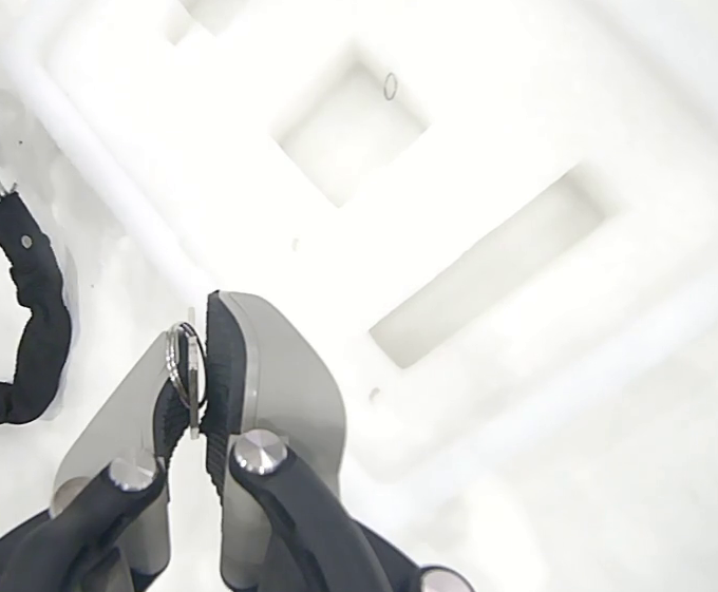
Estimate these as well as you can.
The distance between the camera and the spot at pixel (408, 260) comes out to 22.3 centimeters.
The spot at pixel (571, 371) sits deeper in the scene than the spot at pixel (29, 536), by 15.4 centimeters.
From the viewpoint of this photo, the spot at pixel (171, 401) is 10.2 centimeters away.
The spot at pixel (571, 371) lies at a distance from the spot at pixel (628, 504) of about 7.4 centimeters.
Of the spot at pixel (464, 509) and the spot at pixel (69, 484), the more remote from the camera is the spot at pixel (464, 509).
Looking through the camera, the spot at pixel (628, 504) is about 24.0 centimeters away.
